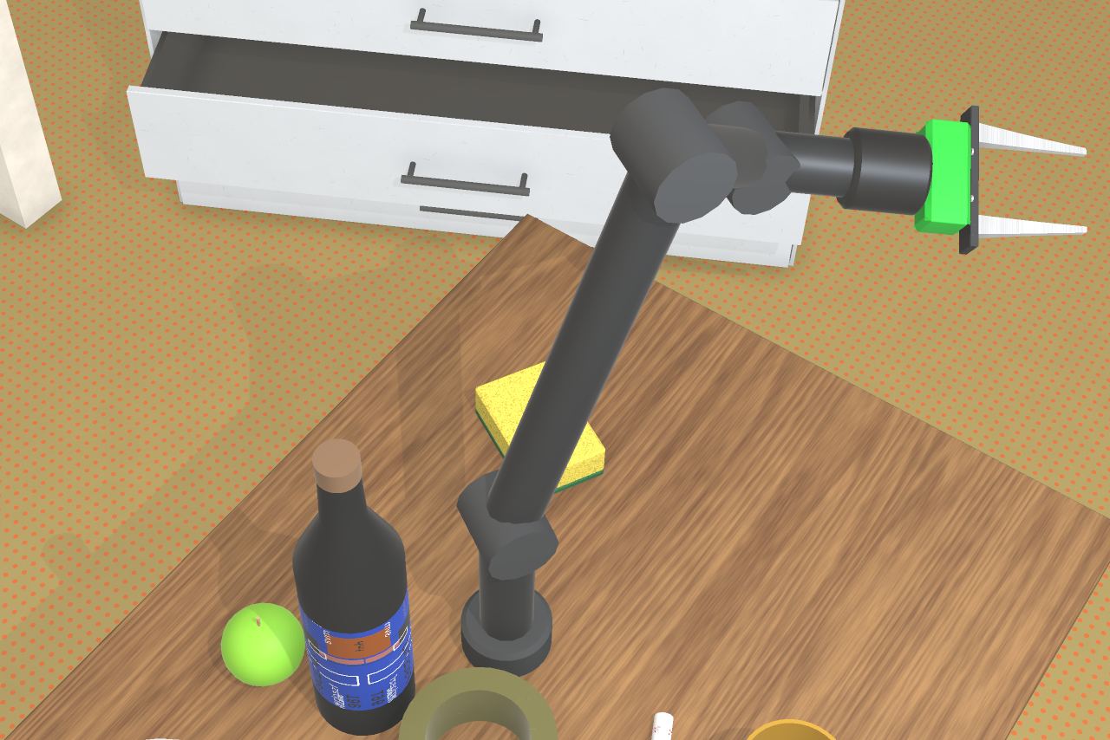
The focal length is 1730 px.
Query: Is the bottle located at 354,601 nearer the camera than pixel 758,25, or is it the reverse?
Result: the bottle located at 354,601
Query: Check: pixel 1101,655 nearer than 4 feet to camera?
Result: no
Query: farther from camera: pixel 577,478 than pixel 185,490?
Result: no
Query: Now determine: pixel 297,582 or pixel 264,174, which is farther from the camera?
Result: pixel 264,174
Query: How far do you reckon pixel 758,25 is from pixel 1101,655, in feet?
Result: about 2.9 feet
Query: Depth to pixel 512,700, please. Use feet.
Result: about 4.1 feet
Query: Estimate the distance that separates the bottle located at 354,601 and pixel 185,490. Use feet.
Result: about 3.7 feet
